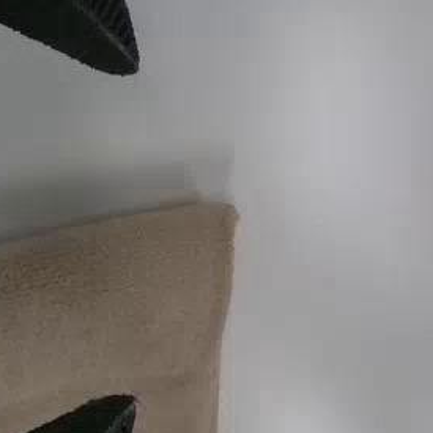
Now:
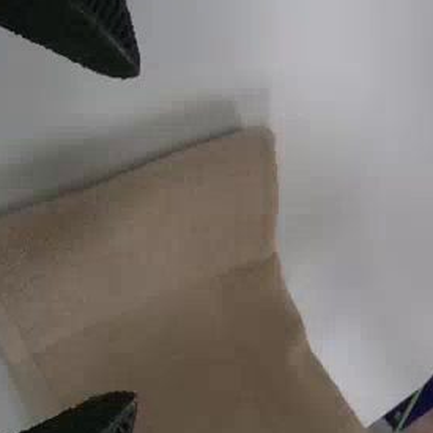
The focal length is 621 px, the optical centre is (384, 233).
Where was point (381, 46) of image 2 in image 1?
[371, 164]
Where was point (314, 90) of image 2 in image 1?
[301, 208]
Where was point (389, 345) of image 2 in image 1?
out of view
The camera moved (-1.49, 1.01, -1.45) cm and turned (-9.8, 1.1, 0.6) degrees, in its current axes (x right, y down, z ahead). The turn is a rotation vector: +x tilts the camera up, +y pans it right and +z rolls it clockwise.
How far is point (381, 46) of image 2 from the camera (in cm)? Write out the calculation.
In image 1: (371, 164)
Lens distortion: small
Corrected for the turn = (371, 164) rotated by (9.8, -1.1, -0.6) degrees = (357, 53)
Disparity in x = 357 - 381 = -24 px
Pixels from centre = 357 - 384 = -27 px
Depth = (focal length · move right - pixels from centre · move ahead) / disparity = (621 · (-1.49) - (-27) · (-1.45)) / (-24) = (-925.29 - 39.15) / (-24) = -964.44 / (-24) = 40.2 cm
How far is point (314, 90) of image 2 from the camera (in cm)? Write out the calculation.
In image 1: (301, 208)
Lens distortion: small
Corrected for the turn = (301, 208) rotated by (9.8, -1.1, -0.6) degrees = (286, 101)
Disparity in x = 286 - 314 = -28 px
Pixels from centre = 286 - 384 = -98 px
Depth = (focal length · move right - pixels from centre · move ahead) / disparity = (621 · (-1.49) - (-98) · (-1.45)) / (-28) = (-925.29 - 142.1) / (-28) = -1067.39 / (-28) = 38.1 cm
